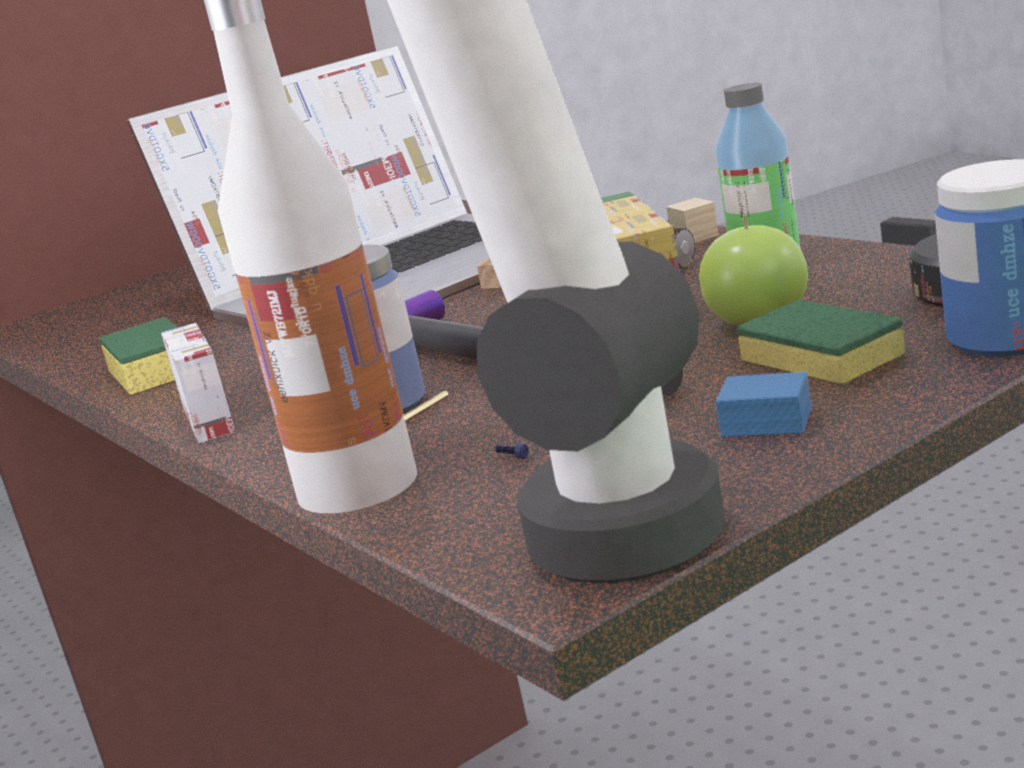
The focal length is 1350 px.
Input: Distance of the surface at (114,350) relative to the sponge at (139,356)?
Output: about 34 millimetres
Input: Depth ordering question: the box at (198,383) in front of the surface at (991,708) relative to the camera?
Output: yes
Input: From the camera, how far is the bolt at (517,450)?
Output: about 824 millimetres
Input: From the camera's point of view, is the surface at (378,294) more than 500 millimetres away?
Output: yes
Input: Do you think the sponge at (139,356) or the block at (764,404) is closer to the camera?
Output: the block
